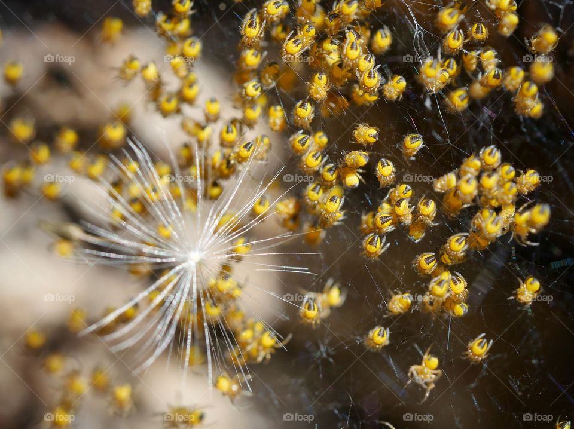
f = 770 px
Q: Report the depth value at the surface at (x=402, y=67).
(a) 4.8 cm
(b) 2.4 cm
A: a
Q: The tiny spider at (x=426, y=373) is how far from the camera?
(a) 0.5 cm
(b) 2.3 cm
(c) 5.0 cm
(d) 1.0 cm
A: c
Q: Roughly how far is the dandelion seed at (x=177, y=258) from the tiny spider at (x=426, y=373) in the actual scene?
(a) 1.8 cm
(b) 3.1 cm
A: a
Q: Depth to the dandelion seed at (x=177, y=258), please.
(a) 1.8 cm
(b) 3.0 cm
(c) 5.0 cm
(d) 1.1 cm
A: c
Q: Checking: how far is the surface at (x=162, y=118) from my camera right now?
(a) 10.8 cm
(b) 5.4 cm
A: b
Q: How far into the scene is the surface at (x=0, y=185), counting from the camera?
(a) 9.8 cm
(b) 5.5 cm
A: b
